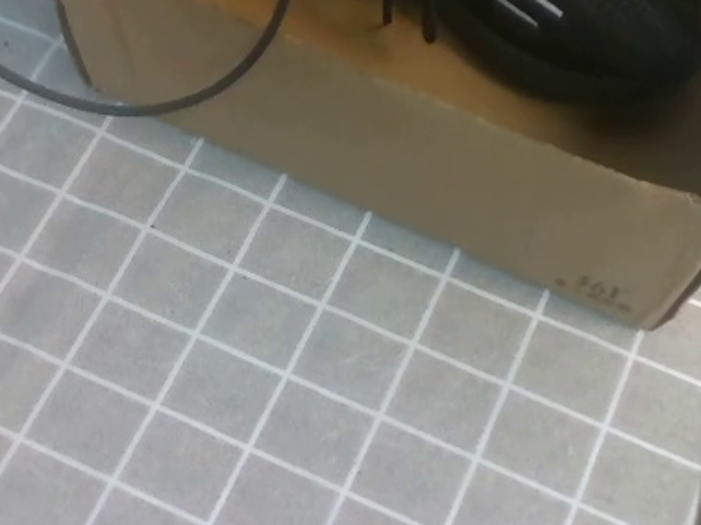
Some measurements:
Based on this photo, what's the distance between the box at x=391, y=156 and the spot at x=161, y=172?
13.4 cm

what depth is the box at x=391, y=156 at
49.4 cm

Could you estimate how far the spot at x=121, y=97 is from the camera?
57.7 cm

How far back from the lens is the spot at x=171, y=398?
51.4 cm

